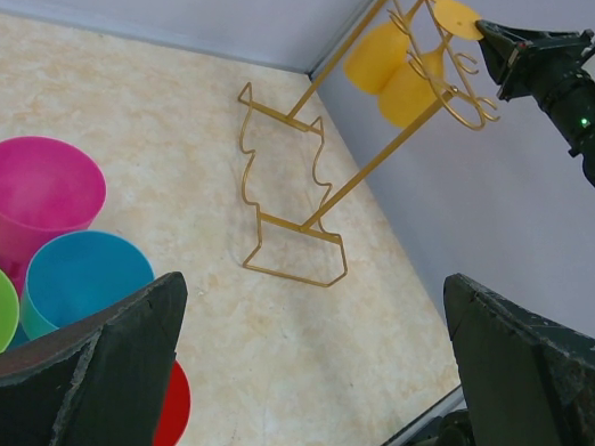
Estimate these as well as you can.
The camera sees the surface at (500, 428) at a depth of 10.1 cm.
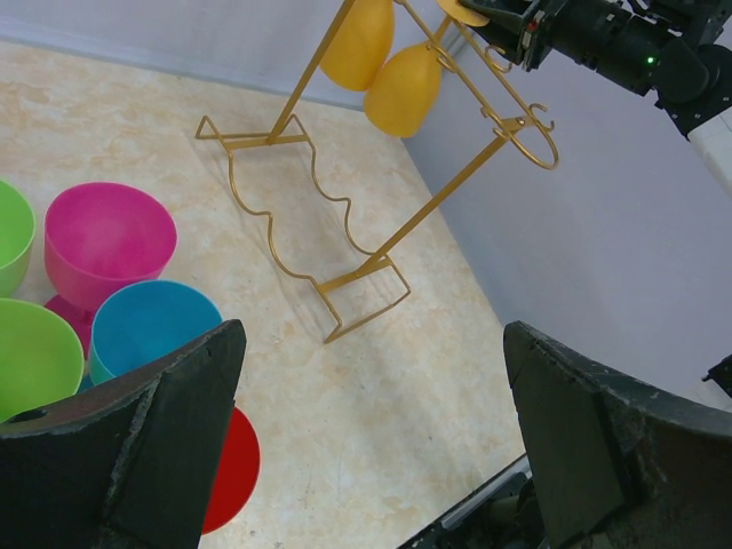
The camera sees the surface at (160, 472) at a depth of 9.2 cm.
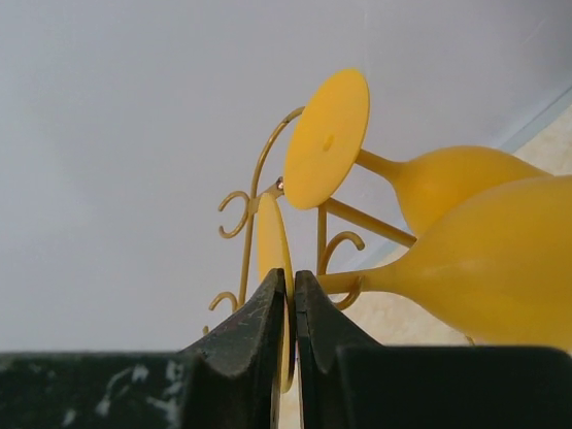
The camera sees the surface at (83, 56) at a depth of 39.4 cm.
